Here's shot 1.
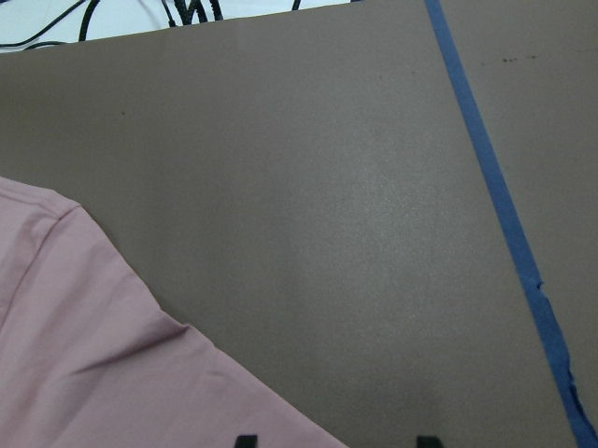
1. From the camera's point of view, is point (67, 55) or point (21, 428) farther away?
point (67, 55)
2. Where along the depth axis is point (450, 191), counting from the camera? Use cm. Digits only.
23.4
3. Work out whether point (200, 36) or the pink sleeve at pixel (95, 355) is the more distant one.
point (200, 36)
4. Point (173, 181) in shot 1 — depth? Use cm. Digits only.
25.3
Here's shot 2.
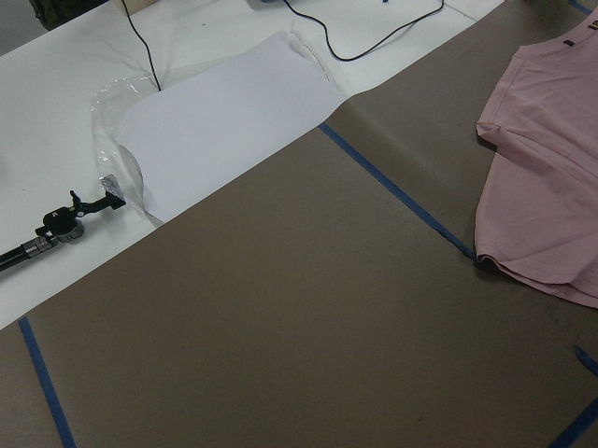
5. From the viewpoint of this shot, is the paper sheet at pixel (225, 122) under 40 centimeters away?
No.
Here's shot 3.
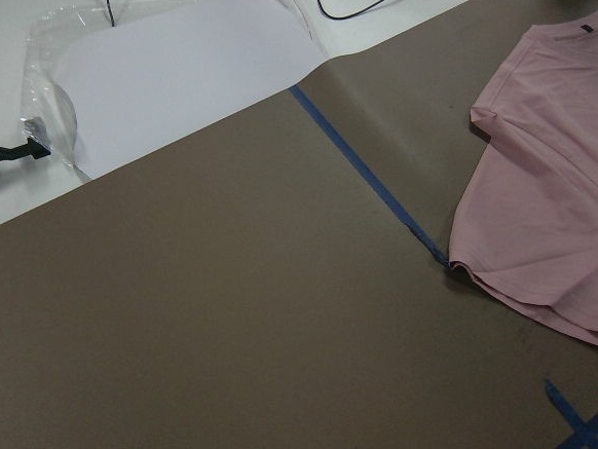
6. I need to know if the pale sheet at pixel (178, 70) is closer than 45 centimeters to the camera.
No.
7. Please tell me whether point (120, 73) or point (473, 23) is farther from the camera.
point (120, 73)
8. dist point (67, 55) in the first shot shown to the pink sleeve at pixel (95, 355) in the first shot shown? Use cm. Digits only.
22.6
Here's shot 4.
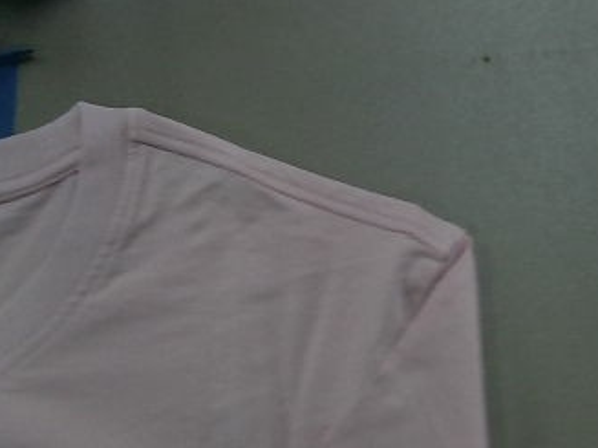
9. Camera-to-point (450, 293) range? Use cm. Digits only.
29.5
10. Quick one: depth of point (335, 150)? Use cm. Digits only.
31.6
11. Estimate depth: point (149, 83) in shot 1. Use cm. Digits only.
29.3
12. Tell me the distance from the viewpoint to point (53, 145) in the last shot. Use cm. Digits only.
32.8
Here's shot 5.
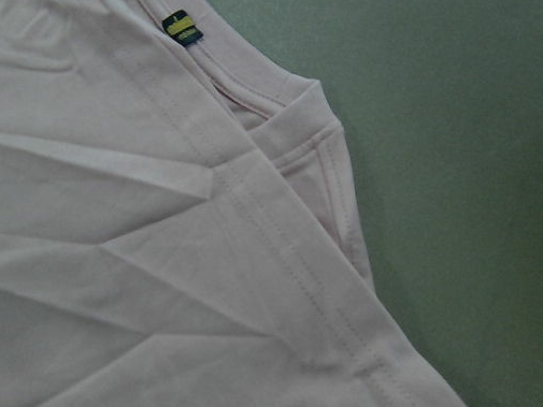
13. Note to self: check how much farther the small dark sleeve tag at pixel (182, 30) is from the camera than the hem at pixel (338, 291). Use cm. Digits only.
3.5
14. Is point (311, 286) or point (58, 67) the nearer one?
point (311, 286)
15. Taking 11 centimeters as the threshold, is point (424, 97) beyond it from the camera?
Yes.
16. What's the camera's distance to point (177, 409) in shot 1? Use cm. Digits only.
19.3
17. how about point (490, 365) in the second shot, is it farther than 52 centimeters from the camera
No.
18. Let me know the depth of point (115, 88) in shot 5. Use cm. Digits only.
20.9
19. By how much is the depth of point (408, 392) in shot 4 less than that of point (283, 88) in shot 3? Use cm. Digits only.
34.1
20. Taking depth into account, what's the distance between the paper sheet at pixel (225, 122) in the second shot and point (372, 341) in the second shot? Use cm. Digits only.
44.5
